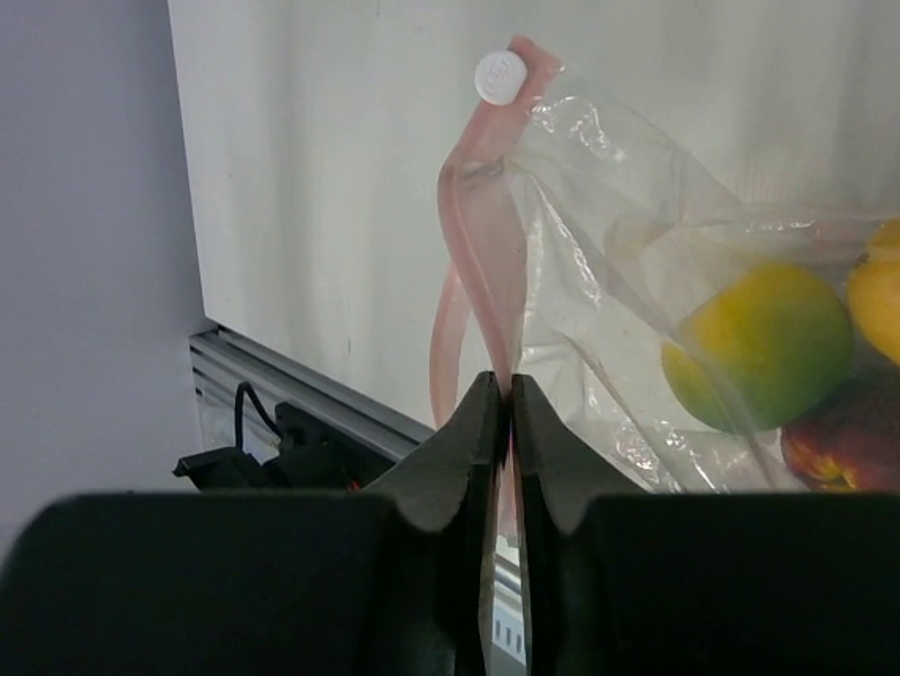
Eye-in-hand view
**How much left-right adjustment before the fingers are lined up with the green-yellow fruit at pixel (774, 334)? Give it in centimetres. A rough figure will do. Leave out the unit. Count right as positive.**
12

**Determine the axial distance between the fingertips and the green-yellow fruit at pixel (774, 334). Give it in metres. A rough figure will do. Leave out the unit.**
0.08

